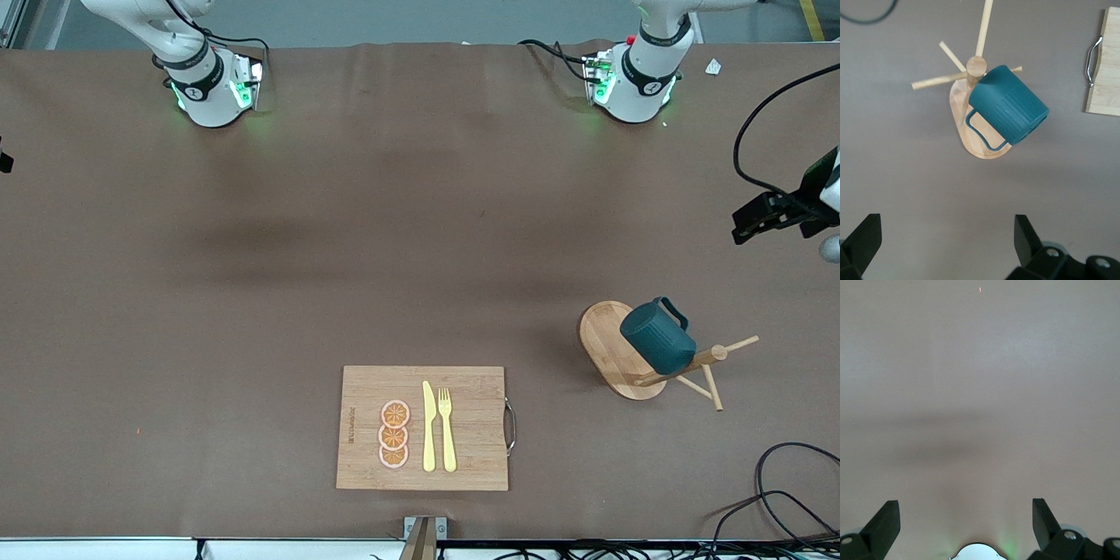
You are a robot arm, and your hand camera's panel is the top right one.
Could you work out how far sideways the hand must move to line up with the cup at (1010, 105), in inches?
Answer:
2.9 in to the right to line up with the cup at (1010, 105).
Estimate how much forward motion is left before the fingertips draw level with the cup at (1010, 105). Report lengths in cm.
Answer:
About 14.1 cm along the axis.
